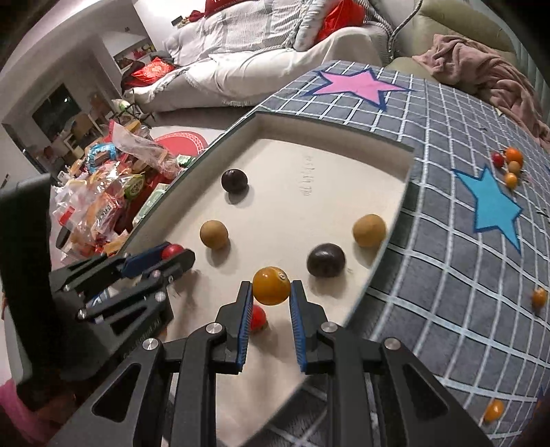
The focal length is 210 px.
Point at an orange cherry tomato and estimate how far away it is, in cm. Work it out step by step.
Location: (271, 285)
Edges: (271, 266), (271, 305)
Size in the image = 305 - 266 = 39 px
Actual size ~ 2.2 cm
Distance = focal length * actual size / size in the image = 210 * 2.2 / 39 = 11.8 cm
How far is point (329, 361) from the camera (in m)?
0.062
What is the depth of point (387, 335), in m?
0.123
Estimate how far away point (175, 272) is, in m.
0.146
